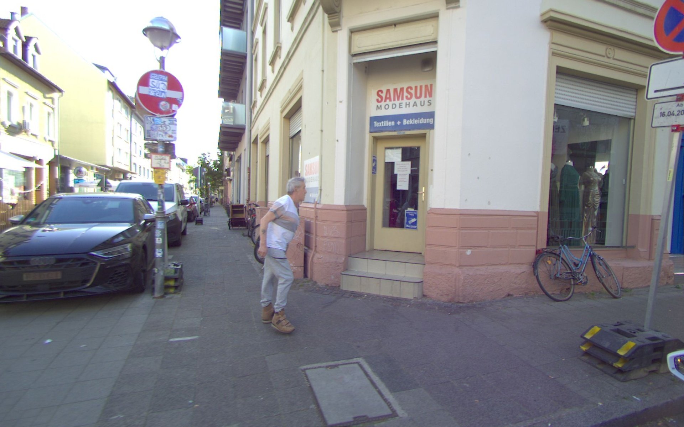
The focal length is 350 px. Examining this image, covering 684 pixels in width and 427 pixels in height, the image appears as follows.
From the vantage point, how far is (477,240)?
4.98 m

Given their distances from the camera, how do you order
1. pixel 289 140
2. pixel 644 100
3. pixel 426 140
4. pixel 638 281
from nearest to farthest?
pixel 644 100 < pixel 426 140 < pixel 638 281 < pixel 289 140

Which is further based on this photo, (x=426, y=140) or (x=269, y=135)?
(x=269, y=135)

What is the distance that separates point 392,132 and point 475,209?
7.07ft

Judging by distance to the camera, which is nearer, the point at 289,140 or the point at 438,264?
the point at 438,264

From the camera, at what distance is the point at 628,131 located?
20.9ft

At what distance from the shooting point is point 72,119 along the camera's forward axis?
113 ft

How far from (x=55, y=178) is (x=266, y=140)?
21910mm

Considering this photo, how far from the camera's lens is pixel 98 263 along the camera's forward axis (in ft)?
14.2

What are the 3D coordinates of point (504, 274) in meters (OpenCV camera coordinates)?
(2.33, 0.83, 5.12)

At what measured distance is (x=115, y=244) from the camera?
15.1 ft

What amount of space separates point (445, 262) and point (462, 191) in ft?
3.20

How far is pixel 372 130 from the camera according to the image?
6.23m

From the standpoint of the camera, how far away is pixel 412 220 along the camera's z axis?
6.27m

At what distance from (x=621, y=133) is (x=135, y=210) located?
833cm

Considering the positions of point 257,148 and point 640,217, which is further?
point 257,148

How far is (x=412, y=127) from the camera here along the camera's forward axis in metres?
5.92

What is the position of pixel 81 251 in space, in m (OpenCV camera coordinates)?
(-3.22, 0.42, 4.30)

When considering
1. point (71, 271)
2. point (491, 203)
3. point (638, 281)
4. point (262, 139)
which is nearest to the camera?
point (71, 271)

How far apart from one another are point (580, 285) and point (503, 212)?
6.29 feet

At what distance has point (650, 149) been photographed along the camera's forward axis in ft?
20.7

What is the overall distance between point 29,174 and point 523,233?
2690 cm

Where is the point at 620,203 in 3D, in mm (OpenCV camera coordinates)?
(5068, -229, 6453)
